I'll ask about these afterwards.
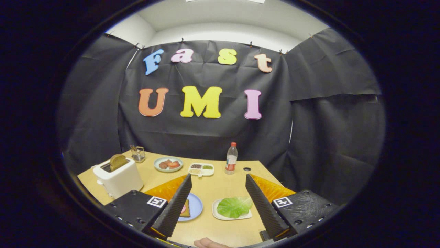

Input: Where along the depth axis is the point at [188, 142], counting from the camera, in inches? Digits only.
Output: 37.1
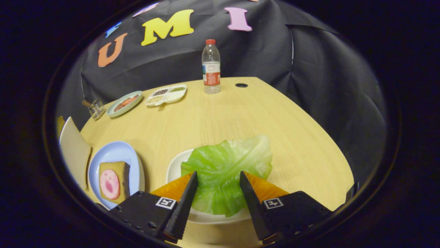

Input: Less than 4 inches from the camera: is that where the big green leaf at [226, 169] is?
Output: no
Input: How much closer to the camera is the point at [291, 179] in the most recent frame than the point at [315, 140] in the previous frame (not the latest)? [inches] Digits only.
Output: 20.2
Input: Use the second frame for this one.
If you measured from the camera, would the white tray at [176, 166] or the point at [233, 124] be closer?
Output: white tray at [176, 166]
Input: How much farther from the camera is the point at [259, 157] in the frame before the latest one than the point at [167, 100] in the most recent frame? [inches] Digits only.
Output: 26.2
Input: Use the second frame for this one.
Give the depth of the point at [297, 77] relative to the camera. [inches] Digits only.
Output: 23.5
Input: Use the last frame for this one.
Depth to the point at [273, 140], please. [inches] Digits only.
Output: 8.1
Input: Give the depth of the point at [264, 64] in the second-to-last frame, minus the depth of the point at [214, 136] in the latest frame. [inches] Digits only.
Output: 29.0
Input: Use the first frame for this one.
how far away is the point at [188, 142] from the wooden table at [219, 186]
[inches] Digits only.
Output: 22.7
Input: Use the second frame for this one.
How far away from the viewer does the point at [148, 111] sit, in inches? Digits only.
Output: 12.4
